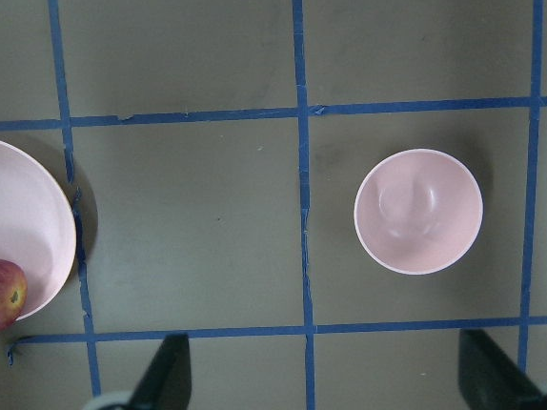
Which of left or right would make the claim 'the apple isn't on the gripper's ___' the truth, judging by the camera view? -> right
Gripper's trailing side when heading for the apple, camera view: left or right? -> right
